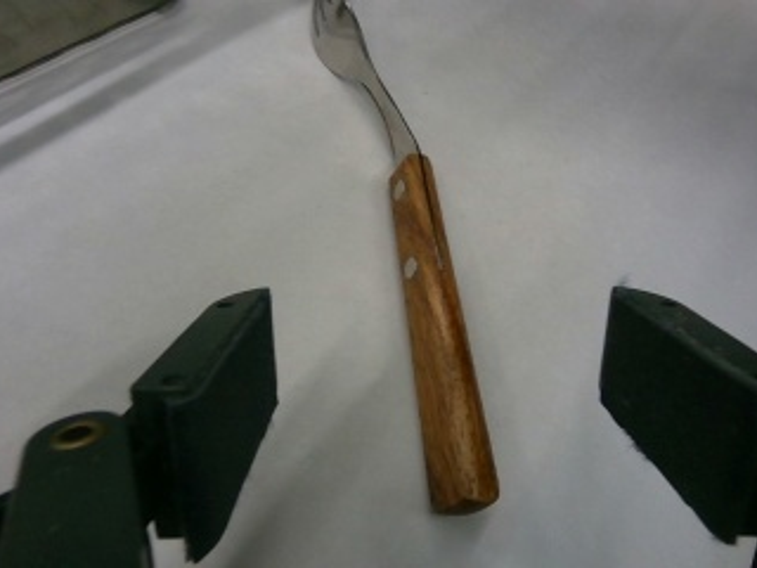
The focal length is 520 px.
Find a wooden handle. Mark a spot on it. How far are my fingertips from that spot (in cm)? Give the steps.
Where the fingertips would meet: pixel (443, 318), depth ≈ 11.4 cm
Wooden handle: pixel (453, 424), depth ≈ 11.6 cm
Ahead = object depth - fingertip depth = 11.6 - 11.4 = 0.2 cm
Right of the fingertips ≈ 0.2 cm
Down from the fingertips ≈ 2.4 cm
Straight-line distance = sqrt(ahead^2 + right^2 + down^2) = sqrt(0.2^2 + 0.2^2 + 2.4^2) = 2.4 cm
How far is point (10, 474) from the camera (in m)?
0.107
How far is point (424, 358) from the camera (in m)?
0.127
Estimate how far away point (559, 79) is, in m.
0.208
